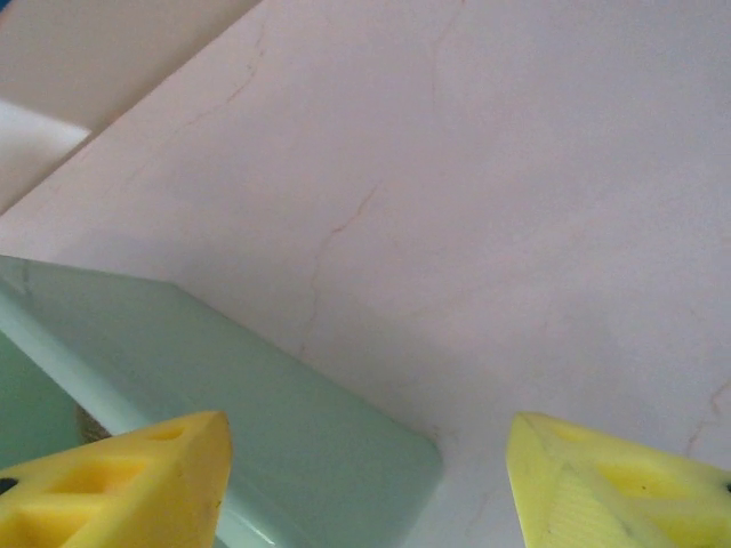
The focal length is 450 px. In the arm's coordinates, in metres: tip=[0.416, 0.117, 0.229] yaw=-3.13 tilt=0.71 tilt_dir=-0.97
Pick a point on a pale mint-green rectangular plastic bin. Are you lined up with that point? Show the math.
Pale mint-green rectangular plastic bin: at (328, 474)
Where the gripper would land if lowered vertically: (511, 359)
Error right in the image ≈ -0.062 m
Error up in the image ≈ -0.043 m
Image right, in the arm's axes = (cos(yaw), sin(yaw)) = (cos(-3.13), sin(-3.13)) = (-1.000, -0.012)
Image up, in the arm's axes = (-sin(yaw), cos(yaw)) = (0.012, -1.000)
Move = error right × image right + error up × image up = -0.062 × (-1.000, -0.012) + (-0.043) × (0.012, -1.000) = (0.061, 0.044) m
New position = tip + move = (0.416, 0.117) + (0.061, 0.044) = (0.477, 0.161) m
Distance to move = √(0.061² + 0.044²) = 0.075 m
Lined up (within 0.02 m)? 0.075 ≥ 0.02, so no
